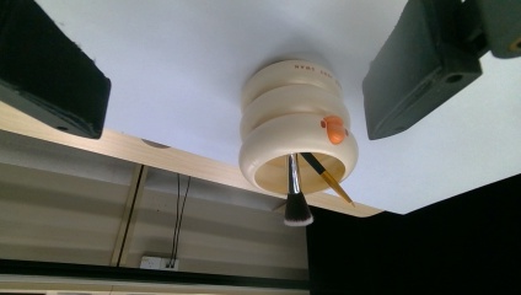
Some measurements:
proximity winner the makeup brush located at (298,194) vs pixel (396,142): makeup brush located at (298,194)
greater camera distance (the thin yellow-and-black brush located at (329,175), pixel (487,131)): pixel (487,131)
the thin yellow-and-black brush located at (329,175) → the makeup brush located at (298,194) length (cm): 3.3
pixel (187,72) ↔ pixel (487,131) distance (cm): 38.2
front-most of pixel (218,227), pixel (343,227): pixel (343,227)
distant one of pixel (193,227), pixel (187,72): pixel (193,227)
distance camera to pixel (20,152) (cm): 142.9
